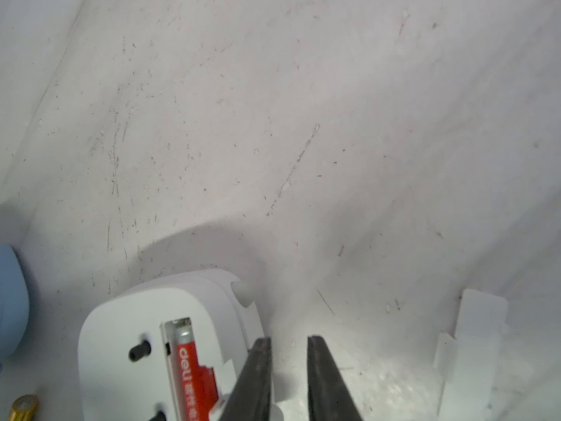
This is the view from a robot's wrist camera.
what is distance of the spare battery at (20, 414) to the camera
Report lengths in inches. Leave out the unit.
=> 7.7
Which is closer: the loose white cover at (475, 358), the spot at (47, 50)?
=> loose white cover at (475, 358)
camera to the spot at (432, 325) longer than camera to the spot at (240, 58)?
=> No.
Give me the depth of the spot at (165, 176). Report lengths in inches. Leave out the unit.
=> 6.8
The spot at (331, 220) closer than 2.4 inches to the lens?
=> No.
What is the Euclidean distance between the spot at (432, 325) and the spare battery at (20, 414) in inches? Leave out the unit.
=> 11.1
